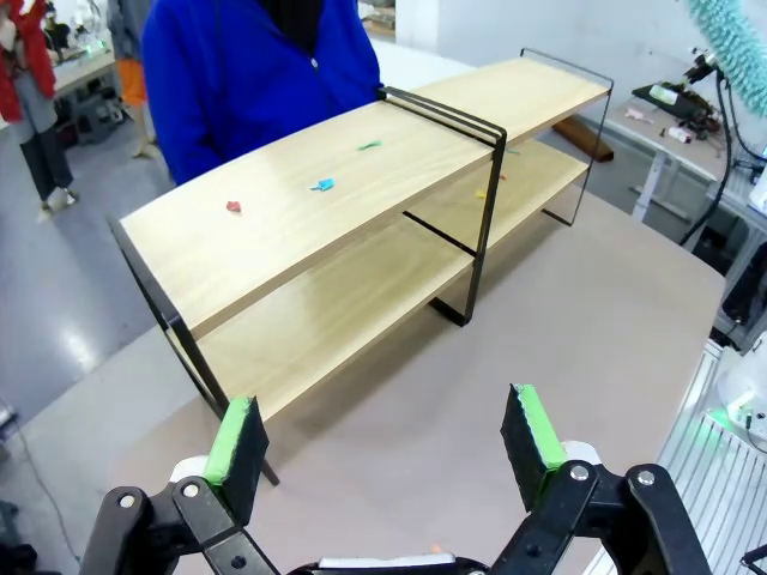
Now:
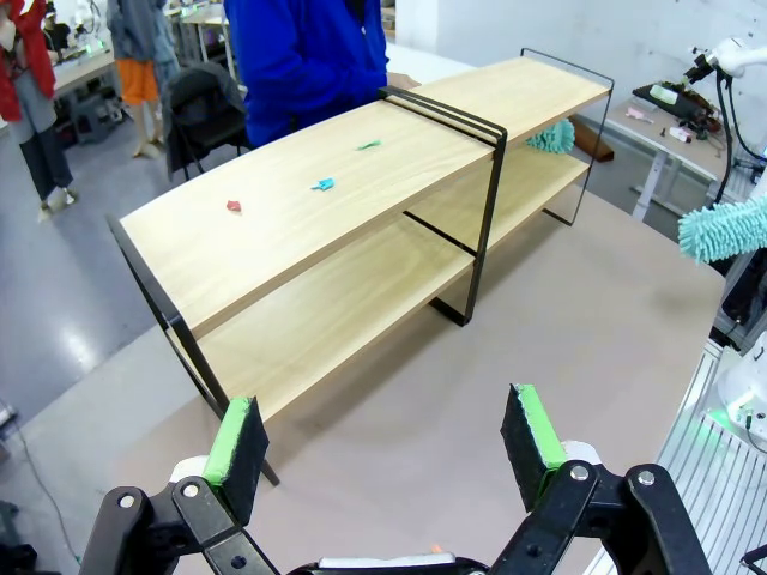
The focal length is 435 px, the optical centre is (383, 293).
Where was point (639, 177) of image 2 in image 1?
[638, 178]
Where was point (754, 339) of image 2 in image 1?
[754, 339]
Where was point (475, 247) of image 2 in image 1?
[474, 247]
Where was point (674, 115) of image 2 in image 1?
[673, 115]
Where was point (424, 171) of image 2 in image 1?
[424, 172]
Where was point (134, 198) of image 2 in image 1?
[134, 198]
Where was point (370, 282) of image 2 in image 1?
[370, 282]
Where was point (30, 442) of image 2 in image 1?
[30, 442]
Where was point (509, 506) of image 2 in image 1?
[508, 506]
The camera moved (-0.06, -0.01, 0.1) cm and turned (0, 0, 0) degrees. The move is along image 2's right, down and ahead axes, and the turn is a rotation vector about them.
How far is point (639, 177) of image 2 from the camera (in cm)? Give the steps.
Match in image 1: (638, 178)
Lens distortion: too large to triangulate
Estimated depth ≈ 275.5 cm
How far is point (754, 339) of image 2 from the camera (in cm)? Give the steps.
Match in image 1: (754, 339)
Lens distortion: too large to triangulate
Estimated depth ≈ 154.4 cm
